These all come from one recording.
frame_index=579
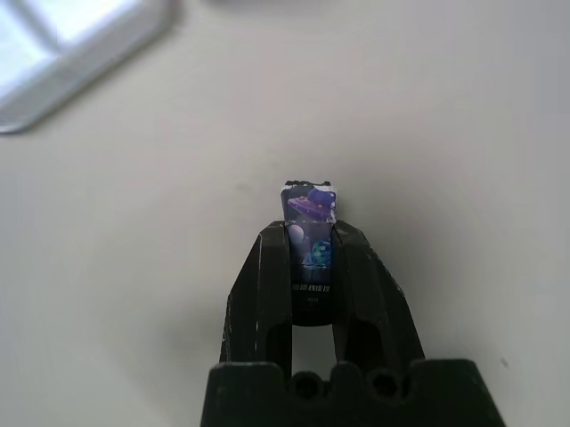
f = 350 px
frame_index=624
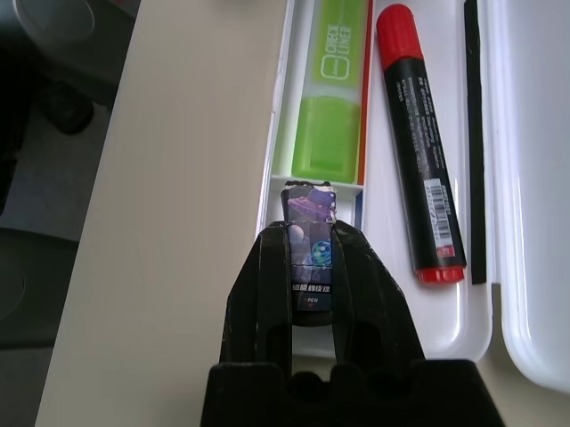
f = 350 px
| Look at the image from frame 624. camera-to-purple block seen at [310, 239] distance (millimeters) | 108 |
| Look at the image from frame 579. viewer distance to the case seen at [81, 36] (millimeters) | 123 |
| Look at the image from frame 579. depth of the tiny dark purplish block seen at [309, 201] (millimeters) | 111 |
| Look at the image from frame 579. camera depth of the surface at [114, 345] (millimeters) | 121 |
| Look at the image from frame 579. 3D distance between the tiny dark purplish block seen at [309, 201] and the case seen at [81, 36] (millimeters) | 100 |
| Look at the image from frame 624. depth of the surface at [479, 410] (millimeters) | 55 |
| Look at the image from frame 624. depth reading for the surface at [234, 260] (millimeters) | 138 |
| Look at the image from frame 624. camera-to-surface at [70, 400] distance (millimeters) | 123 |
